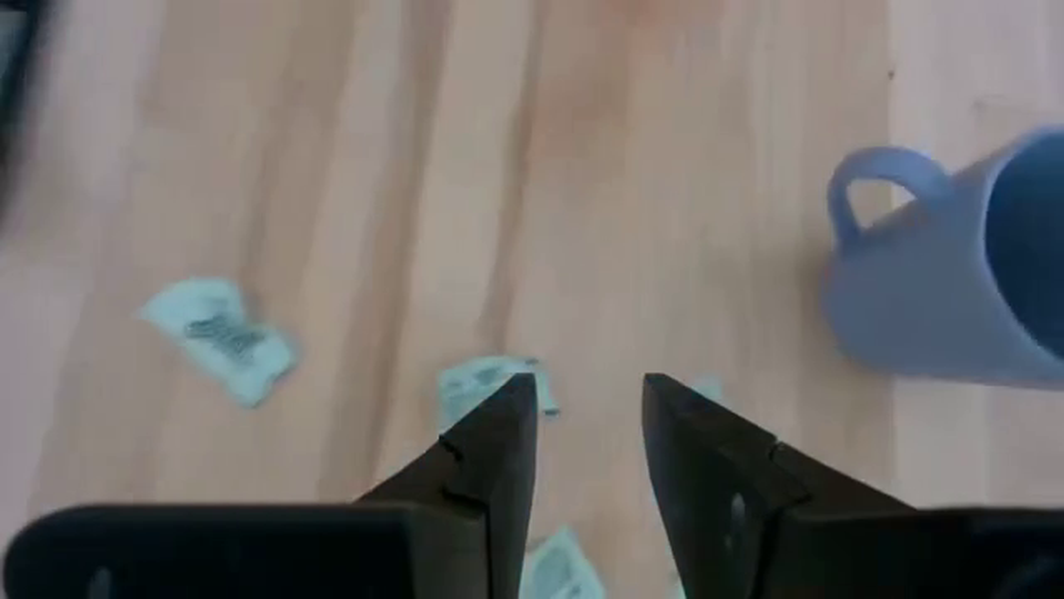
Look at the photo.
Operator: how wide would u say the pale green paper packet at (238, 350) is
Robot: My estimate is 3.3 centimeters.
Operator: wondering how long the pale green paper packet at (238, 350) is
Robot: That's around 5.6 centimeters.
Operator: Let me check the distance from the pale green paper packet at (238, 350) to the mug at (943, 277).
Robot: The distance is about 27.1 centimeters.
